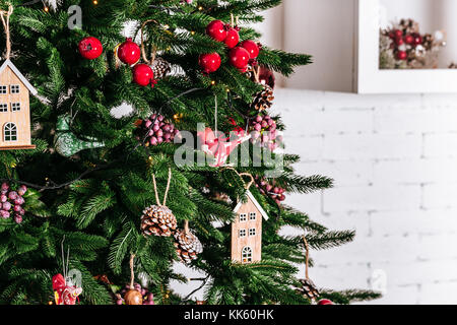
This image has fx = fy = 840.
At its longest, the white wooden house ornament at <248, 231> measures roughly 9.9 cm.
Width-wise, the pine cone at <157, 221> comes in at 4.4 cm.
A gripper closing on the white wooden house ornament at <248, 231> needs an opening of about 4.1 cm.
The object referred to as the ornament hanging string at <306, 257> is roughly 6.5 cm long.
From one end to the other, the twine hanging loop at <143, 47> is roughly 5.8 cm.
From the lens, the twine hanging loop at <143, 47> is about 113.3 cm away.
